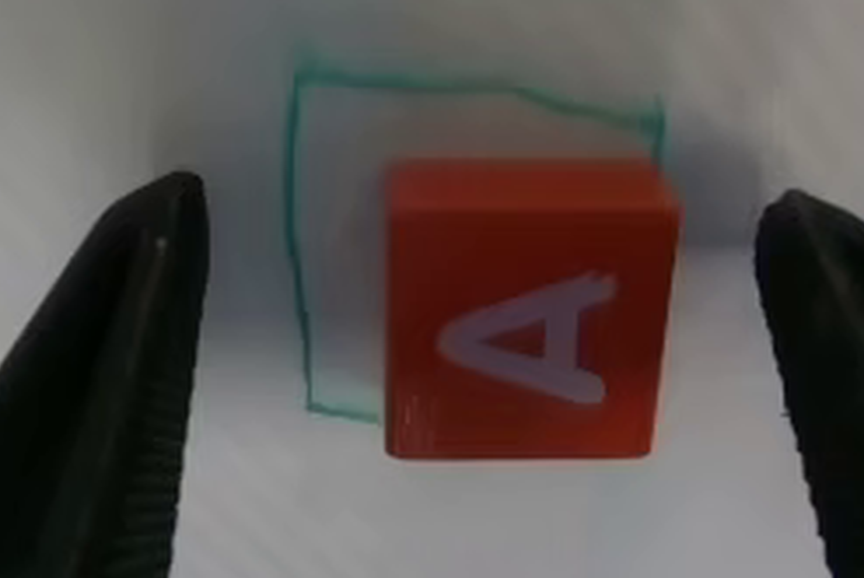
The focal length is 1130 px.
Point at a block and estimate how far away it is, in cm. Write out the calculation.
Pixel: (533, 239)
Endpoints: (531, 162), (531, 457)
Span in pixels = 457 - 162 = 295 px
Real span ~ 3.2 cm
Distance = focal length * real span / span in pixels = 1130 * 3.2 / 295 = 12.3 cm
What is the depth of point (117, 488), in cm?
8.8
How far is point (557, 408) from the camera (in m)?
0.120
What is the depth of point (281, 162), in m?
0.124
